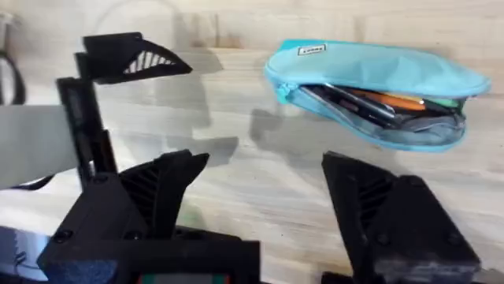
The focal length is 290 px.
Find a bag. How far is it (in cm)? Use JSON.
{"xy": [378, 71], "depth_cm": 29.4}
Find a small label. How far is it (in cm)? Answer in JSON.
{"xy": [310, 50], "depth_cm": 33.5}
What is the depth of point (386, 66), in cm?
29.6
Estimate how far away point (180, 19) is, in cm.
41.5
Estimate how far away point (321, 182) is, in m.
0.41
